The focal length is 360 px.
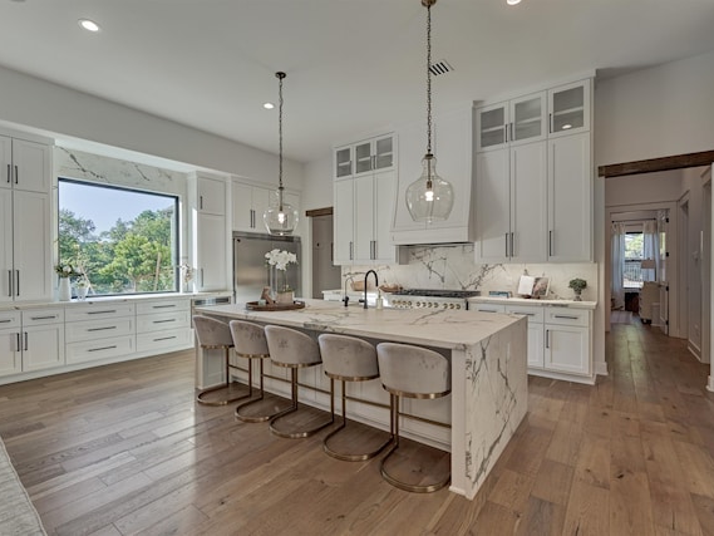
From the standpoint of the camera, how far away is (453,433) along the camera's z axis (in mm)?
2053

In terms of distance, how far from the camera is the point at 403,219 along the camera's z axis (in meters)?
4.97

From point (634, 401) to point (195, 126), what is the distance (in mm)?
6067

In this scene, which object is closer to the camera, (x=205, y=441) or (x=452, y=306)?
(x=205, y=441)

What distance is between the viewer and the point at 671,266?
20.4 ft

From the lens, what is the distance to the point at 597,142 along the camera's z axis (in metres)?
4.07

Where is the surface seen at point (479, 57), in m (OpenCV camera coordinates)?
(1.16, -2.00, 3.47)

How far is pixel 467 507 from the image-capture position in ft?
6.32

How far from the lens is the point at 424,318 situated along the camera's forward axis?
9.32 ft

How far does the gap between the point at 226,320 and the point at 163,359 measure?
1.69 m

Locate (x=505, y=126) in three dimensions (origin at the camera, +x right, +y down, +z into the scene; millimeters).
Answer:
(1739, -1673, 4328)

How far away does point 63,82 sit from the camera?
152 inches

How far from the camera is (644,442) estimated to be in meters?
2.59

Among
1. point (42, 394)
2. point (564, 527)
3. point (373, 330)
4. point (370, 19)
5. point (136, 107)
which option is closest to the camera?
point (564, 527)

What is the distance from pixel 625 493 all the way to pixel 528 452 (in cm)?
55

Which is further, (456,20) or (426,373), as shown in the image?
(456,20)

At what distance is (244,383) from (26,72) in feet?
12.9

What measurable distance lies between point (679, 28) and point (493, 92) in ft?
5.20

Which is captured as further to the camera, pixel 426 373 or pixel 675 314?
pixel 675 314

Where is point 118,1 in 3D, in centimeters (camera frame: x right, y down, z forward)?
(-179, -200, 268)

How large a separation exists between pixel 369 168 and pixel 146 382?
406 cm

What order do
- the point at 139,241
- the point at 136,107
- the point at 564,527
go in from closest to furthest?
the point at 564,527, the point at 136,107, the point at 139,241

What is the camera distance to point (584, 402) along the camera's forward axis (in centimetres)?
335
